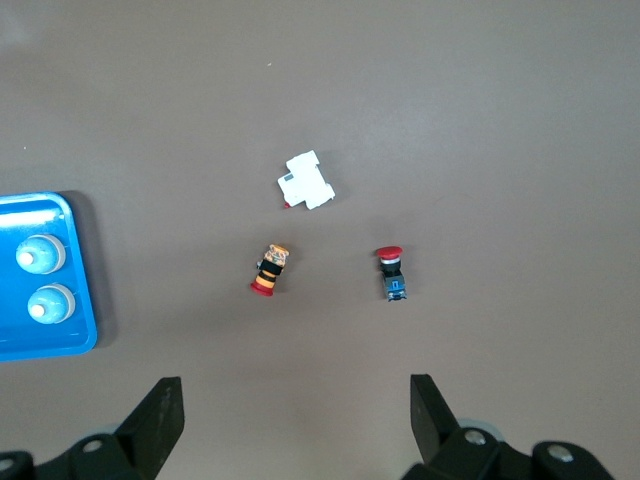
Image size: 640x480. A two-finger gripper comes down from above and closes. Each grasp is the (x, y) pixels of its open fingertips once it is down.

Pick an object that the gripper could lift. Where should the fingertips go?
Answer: [[297, 152], [307, 211]]

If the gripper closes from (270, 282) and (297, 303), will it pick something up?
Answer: No

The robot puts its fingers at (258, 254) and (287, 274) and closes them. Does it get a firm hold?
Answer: Yes

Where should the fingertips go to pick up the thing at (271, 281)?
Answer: [[254, 260], [287, 274]]

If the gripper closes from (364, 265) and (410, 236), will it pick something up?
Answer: Yes

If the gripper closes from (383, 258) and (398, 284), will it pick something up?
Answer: No

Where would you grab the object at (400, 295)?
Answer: [[375, 274], [406, 268]]

